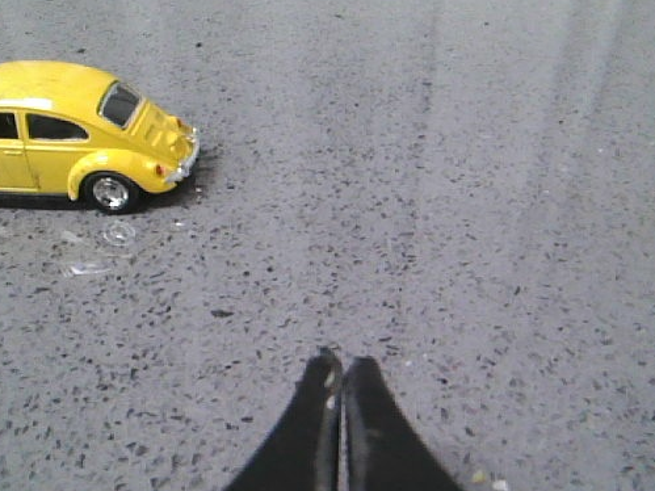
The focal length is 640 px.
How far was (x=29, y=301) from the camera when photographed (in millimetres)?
193

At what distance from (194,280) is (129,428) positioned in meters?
0.05

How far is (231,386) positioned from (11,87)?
0.423 feet

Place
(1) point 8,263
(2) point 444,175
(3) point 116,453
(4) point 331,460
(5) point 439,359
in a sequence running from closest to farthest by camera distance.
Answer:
(4) point 331,460
(3) point 116,453
(5) point 439,359
(1) point 8,263
(2) point 444,175

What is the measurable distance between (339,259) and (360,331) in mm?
33

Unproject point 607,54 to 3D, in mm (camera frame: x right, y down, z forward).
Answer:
(152, -104, 345)

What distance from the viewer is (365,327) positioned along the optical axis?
185 millimetres

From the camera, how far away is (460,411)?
16.3cm

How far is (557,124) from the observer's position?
11.10 inches

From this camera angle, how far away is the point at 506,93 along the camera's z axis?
1.000 feet

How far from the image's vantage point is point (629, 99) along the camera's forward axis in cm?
30.2

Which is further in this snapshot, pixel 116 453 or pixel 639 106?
pixel 639 106

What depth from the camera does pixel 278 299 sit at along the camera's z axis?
7.61 inches

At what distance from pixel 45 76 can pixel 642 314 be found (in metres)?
0.21

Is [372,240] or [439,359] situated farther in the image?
[372,240]

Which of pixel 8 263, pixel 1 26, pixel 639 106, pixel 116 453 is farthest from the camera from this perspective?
pixel 1 26

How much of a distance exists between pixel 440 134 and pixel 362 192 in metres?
0.06

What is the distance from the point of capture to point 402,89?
0.31m

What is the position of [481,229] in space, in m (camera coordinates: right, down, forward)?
(0.053, -0.006, 0.222)

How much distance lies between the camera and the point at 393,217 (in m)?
0.23

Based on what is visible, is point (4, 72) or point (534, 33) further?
point (534, 33)

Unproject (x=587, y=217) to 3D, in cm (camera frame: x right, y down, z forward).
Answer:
(9.3, -1.0, 22.8)

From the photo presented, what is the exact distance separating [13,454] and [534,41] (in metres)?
0.32
